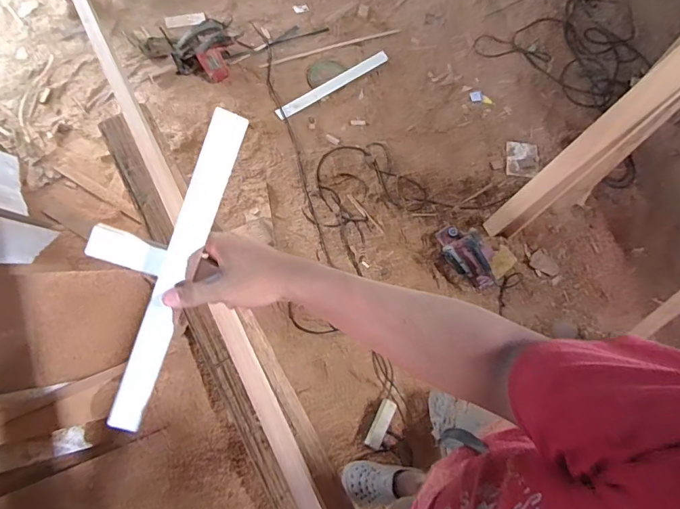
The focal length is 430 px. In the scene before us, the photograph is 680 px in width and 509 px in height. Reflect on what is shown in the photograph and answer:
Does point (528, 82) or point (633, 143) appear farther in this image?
point (528, 82)

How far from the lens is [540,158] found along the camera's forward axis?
1875 millimetres

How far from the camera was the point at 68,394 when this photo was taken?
1231mm

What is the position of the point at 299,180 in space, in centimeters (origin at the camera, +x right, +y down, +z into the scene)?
(-17.3, -31.3, 179.8)

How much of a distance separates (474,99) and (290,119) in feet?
2.764

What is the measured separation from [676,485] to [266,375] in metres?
0.648

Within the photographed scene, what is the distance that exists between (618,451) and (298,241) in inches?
58.62

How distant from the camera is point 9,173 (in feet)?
5.509

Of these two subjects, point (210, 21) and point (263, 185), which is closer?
point (263, 185)

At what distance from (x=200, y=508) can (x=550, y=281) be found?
4.839 ft

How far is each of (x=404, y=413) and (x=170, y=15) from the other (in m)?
2.093

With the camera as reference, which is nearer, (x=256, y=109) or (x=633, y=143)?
(x=633, y=143)

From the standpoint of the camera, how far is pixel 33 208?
168.0 centimetres

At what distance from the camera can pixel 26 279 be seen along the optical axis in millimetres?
1339

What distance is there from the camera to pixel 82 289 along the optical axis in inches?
55.75

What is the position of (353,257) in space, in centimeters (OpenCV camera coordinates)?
(5.4, 1.2, 171.8)

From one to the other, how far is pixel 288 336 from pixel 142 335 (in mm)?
1068

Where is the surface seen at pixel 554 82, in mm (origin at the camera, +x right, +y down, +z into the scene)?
(1025, -826, 2056)

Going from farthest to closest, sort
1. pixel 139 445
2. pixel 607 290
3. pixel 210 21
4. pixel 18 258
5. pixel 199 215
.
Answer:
pixel 210 21 → pixel 607 290 → pixel 18 258 → pixel 139 445 → pixel 199 215

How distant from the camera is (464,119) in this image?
1.923 metres

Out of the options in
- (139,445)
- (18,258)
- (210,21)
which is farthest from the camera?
(210,21)

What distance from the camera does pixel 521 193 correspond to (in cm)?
161.8

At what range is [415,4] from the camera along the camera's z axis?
226.1 centimetres
